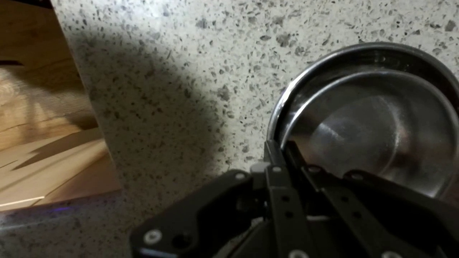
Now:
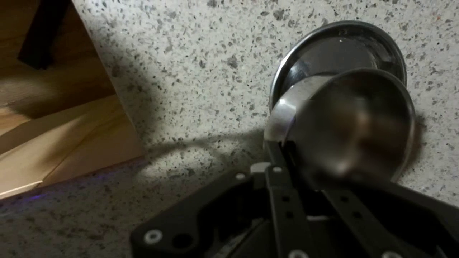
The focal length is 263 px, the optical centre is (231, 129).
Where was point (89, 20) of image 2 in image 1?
[70, 38]
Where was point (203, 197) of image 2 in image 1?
on the gripper
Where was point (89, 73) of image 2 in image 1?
hidden
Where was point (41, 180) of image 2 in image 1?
[43, 196]
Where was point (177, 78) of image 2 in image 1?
[158, 107]
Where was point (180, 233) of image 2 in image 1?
on the gripper
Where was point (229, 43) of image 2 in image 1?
[220, 71]
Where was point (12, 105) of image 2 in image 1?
[69, 116]
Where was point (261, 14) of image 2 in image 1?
[260, 38]
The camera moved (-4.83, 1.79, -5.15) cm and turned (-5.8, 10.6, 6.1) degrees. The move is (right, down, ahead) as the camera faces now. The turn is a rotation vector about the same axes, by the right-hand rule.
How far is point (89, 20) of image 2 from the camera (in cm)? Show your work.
In image 1: (70, 38)
Lens distortion: small
Without the rotation = (70, 38) rotated by (5.8, -10.6, -6.1) degrees = (-29, 14)
Shift in x = -29 - 89 = -118 px
Pixels from centre = -29 - 231 = -260 px
Depth = (focal length * move right - pixels from centre * move ahead) / shift = (263 * (-4.83) - (-260) * (-5.15)) / (-118) = (-1270.29 - 1339) / (-118) = -2609.29 / (-118) = 22.1 cm
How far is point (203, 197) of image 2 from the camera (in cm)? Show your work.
In image 1: it moves with the camera, so can't triangulate
Estimated depth ≈ 10.4 cm
